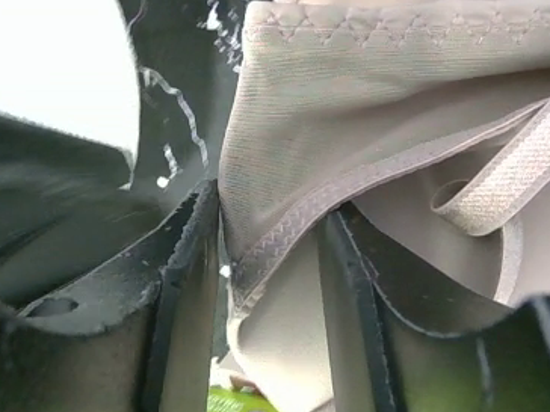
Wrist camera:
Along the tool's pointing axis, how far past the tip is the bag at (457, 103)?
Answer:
1.9 centimetres
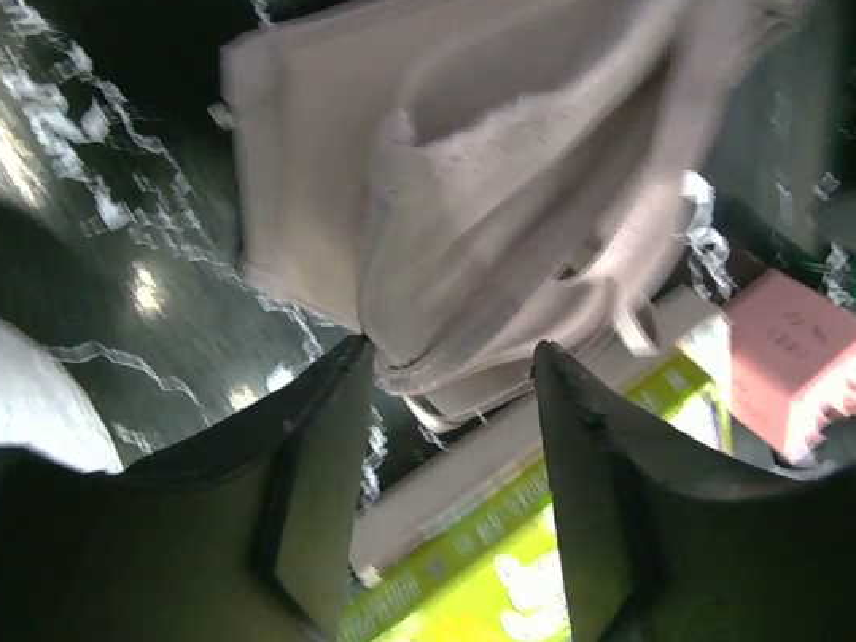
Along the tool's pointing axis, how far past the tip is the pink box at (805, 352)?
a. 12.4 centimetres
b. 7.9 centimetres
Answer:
b.
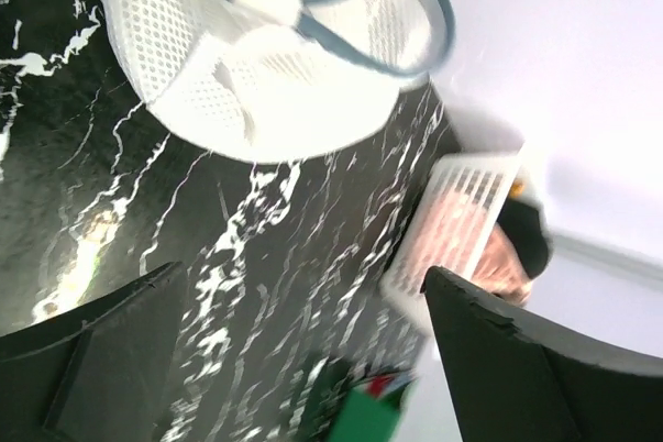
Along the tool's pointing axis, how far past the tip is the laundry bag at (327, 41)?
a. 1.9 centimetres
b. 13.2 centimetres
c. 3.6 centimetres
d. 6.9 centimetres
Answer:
d.
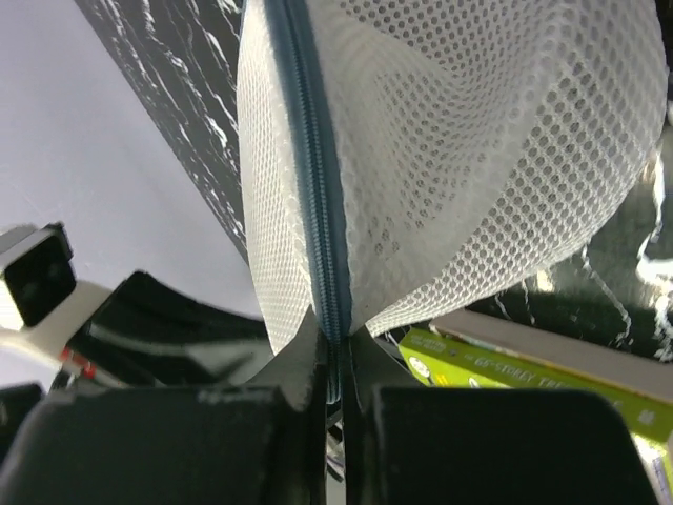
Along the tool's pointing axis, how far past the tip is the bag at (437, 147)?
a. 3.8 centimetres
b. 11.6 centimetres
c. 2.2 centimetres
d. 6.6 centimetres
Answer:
a.
